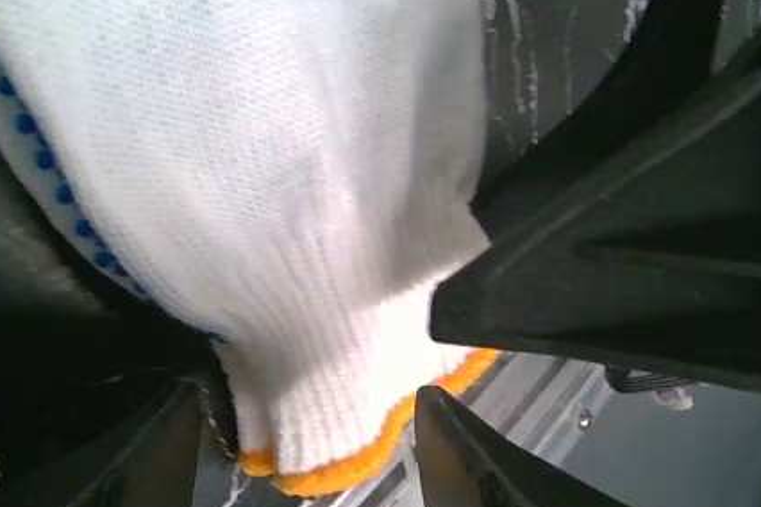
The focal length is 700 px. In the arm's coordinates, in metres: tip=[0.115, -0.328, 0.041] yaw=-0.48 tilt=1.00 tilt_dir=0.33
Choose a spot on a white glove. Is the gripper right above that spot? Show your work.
White glove: pixel (242, 56)
Where the gripper would land: (265, 386)
Error right in the image ≈ -0.009 m
Error up in the image ≈ 0.070 m
Image right, in the arm's axes = (cos(yaw), sin(yaw)) = (cos(-0.48), sin(-0.48)) = (0.887, -0.462)
Image up, in the arm's axes = (-sin(yaw), cos(yaw)) = (0.462, 0.887)
Move = error right × image right + error up × image up = -0.009 × (0.887, -0.462) + 0.070 × (0.462, 0.887) = (0.024, 0.066) m
Goal = tip + move = (0.115, -0.328) + (0.024, 0.066) = (0.139, -0.262) m
Distance to move = √(0.024² + 0.066²) = 0.070 m
Lined up (within 0.02 m)? 0.070 ≥ 0.02, so no
